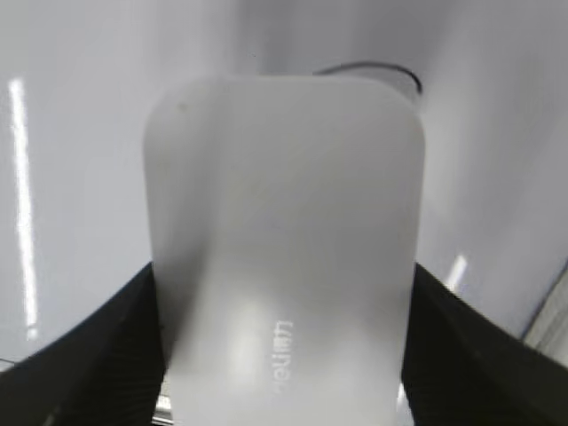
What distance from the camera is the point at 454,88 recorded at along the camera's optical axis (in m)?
0.18

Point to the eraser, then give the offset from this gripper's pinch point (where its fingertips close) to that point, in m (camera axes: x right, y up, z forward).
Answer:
[284,240], offset (0.001, 0.015, -0.022)

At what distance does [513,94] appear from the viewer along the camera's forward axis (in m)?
0.18

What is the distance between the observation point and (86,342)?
7.8cm

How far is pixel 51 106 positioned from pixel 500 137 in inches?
7.77

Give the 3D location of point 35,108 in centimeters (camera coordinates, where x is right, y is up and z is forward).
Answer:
(-11.4, 4.0, 20.0)

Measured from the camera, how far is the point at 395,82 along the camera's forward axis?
0.18 metres

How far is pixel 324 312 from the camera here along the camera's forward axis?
0.10 meters

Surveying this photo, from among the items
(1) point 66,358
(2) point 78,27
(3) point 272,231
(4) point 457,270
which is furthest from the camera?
(4) point 457,270

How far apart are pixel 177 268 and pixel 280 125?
1.63 inches

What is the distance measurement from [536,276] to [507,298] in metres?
0.02

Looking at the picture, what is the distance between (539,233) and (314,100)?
159mm

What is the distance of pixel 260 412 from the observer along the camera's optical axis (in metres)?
0.11

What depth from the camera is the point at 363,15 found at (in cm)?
17.0

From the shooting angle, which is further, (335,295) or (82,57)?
(82,57)

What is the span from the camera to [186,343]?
107mm

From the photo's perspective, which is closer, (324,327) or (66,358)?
(66,358)

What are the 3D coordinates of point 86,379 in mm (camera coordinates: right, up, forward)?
(-30, -28, 67)
